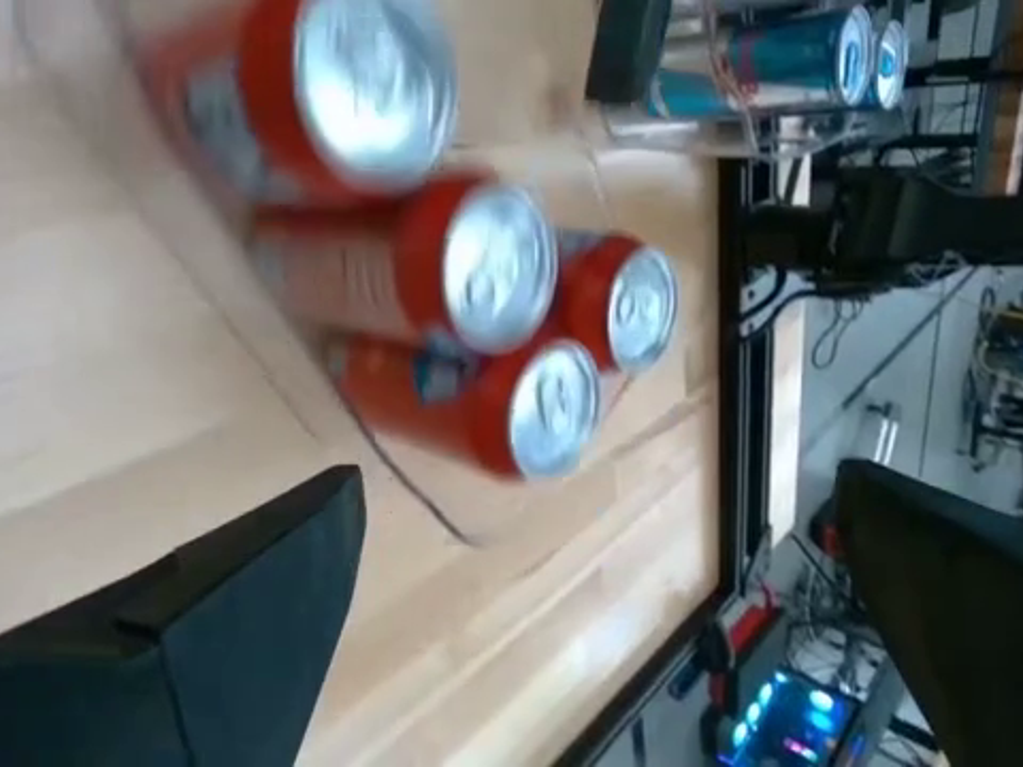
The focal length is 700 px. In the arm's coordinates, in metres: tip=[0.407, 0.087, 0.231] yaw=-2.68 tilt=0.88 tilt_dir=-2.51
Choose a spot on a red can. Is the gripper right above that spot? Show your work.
Red can: at (616, 301)
Going straight down, the gripper lands at: (60, 336)
Offset right in the image ≈ 0.160 m
Offset up in the image ≈ 0.012 m
Image right, in the arm's axes = (cos(yaw), sin(yaw)) = (cos(-2.68), sin(-2.68)) = (-0.895, -0.445)
Image up, in the arm's axes = (-sin(yaw), cos(yaw)) = (0.445, -0.895)
Move = offset right · image right + offset up · image up = 0.160 · (-0.895, -0.445) + 0.012 · (0.445, -0.895) = (-0.138, -0.082) m
Target = tip + move = (0.407, 0.087) + (-0.138, -0.082) = (0.269, 0.005) m
Length of the move = √((-0.138)² + (-0.082)²) = 0.161 m
Lined up (within 0.02 m)? 0.161 ≥ 0.02, so no
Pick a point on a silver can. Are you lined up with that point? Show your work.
Silver can: at (555, 401)
Going straight down, the gripper lands at: (60, 336)
Offset right in the image ≈ 0.123 m
Offset up in the image ≈ -0.024 m
Image right, in the arm's axes = (cos(yaw), sin(yaw)) = (cos(-2.68), sin(-2.68)) = (-0.895, -0.445)
Image up, in the arm's axes = (-sin(yaw), cos(yaw)) = (0.445, -0.895)
Move = offset right · image right + offset up · image up = 0.123 · (-0.895, -0.445) + (-0.024) · (0.445, -0.895) = (-0.121, -0.033) m
Target = tip + move = (0.407, 0.087) + (-0.121, -0.033) = (0.286, 0.054) m
Length of the move = √((-0.121)² + (-0.033)²) = 0.125 m
Lined up (within 0.02 m)? 0.125 ≥ 0.02, so no
